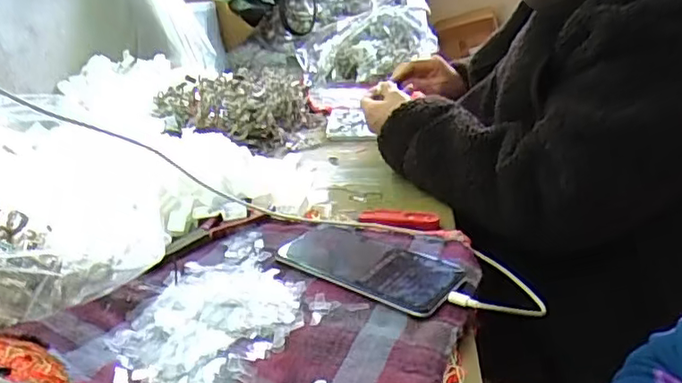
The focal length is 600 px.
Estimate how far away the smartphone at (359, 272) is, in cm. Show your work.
Edges: (283, 244), (446, 300)
Actual size across the line of sight ≈ 15.3 cm
Apparent size = √((446 − 283)² + (300 − 244)²) = 172 px
Depth = focal length × actual size ÷ apparent size = 600 × 15.3 ÷ 172 = 53.4 cm
